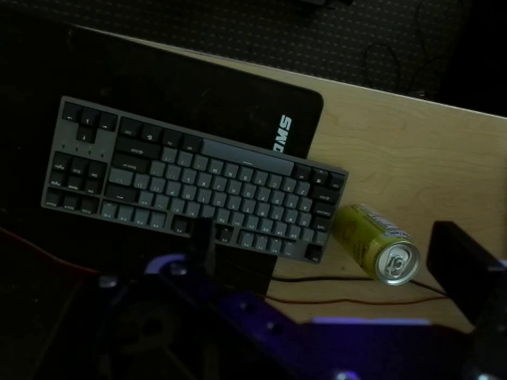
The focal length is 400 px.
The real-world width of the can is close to 6 cm.
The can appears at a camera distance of 46 cm.
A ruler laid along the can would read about 13 cm.
